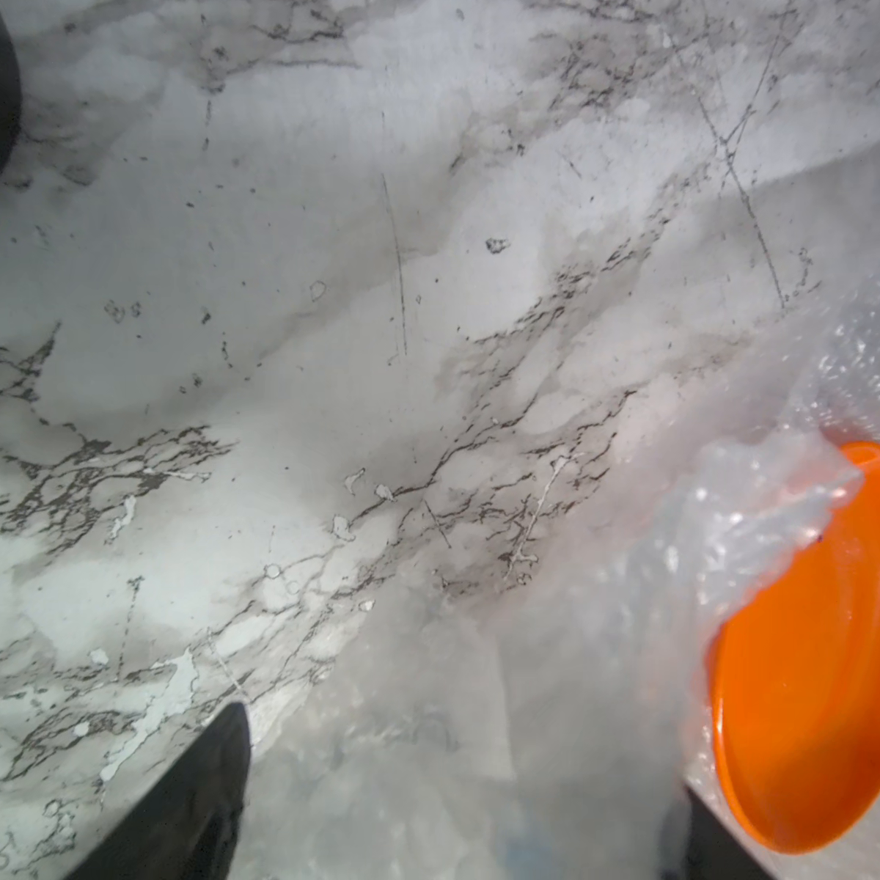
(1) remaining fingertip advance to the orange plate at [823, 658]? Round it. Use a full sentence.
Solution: In the gripper's forward direction, the gap from the tips to the orange plate at [823, 658] measures 9 cm.
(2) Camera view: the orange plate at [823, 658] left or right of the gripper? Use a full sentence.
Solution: With the gripper as reference, the orange plate at [823, 658] sits to the right.
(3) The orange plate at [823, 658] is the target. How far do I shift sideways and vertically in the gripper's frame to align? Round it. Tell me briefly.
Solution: Move the gripper 18 cm right and 9 cm down.
